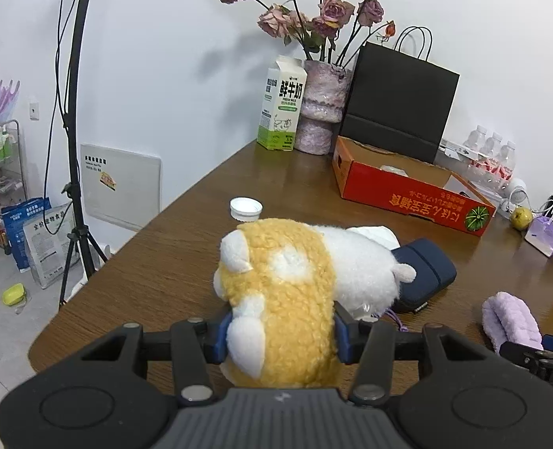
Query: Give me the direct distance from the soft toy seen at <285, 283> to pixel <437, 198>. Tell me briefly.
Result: Somewhere around 47.6 centimetres.
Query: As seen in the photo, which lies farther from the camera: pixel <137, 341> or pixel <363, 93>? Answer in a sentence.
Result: Pixel <363, 93> is more distant.
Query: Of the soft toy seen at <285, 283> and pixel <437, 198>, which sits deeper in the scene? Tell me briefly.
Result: Pixel <437, 198>, I'd say.
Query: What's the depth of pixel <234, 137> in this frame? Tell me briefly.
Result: About 90.0 centimetres.
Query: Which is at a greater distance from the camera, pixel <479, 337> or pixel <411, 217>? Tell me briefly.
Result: Pixel <411, 217>, by depth.
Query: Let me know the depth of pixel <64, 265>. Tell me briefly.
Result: 115.5 centimetres, roughly.
